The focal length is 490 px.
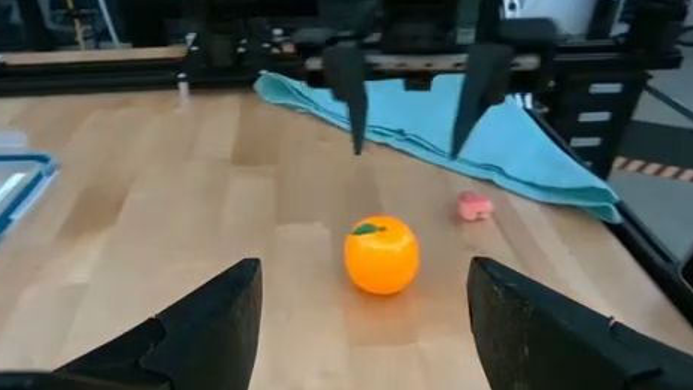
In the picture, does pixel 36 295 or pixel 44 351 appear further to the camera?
pixel 36 295

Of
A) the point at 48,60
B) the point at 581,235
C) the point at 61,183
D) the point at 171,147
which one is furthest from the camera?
the point at 48,60

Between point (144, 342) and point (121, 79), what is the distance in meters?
0.665

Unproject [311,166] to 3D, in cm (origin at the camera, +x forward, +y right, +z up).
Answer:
(49.1, -3.6, 2.9)

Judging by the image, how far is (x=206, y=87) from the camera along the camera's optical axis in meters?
0.643

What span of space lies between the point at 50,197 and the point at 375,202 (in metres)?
0.306

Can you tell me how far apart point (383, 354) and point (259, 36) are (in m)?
0.506

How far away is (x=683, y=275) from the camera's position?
13.72 inches

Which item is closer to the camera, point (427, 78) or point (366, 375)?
point (366, 375)

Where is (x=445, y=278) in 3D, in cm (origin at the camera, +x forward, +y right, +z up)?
(36.7, 7.4, -6.3)

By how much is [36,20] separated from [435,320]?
7.530 feet

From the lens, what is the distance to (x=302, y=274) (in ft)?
1.203

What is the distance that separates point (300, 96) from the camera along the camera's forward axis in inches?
23.44

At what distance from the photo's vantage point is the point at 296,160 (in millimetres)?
501

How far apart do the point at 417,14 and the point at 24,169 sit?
404mm

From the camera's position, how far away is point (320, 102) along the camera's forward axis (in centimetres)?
58.6

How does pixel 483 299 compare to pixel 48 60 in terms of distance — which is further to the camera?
pixel 48 60

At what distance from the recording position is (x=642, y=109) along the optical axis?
254.9 cm

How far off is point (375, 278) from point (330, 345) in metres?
0.054

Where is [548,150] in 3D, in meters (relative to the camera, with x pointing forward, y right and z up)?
(0.505, 0.205, 0.046)

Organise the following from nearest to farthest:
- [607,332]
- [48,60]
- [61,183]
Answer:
[607,332]
[61,183]
[48,60]

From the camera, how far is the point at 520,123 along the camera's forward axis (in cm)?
54.7

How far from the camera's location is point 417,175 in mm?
481
